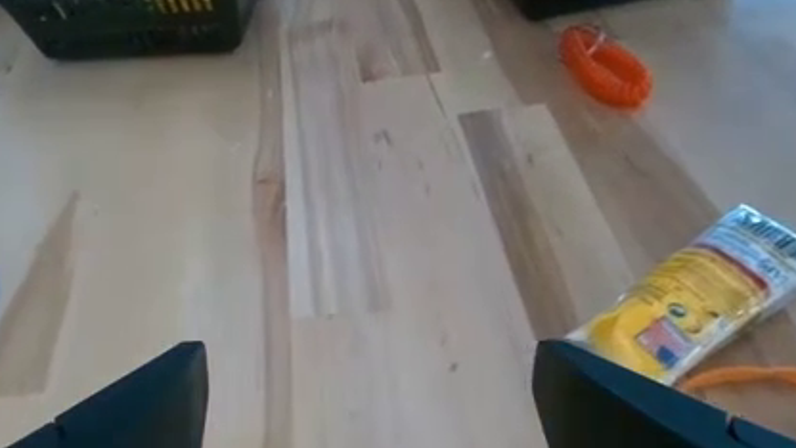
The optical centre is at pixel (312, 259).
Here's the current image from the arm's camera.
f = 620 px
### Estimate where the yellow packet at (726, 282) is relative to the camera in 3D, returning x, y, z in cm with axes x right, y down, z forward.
(13.2, 0.9, 20.2)

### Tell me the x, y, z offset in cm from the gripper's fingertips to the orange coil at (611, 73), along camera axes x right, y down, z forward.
(13.3, -11.0, 20.1)

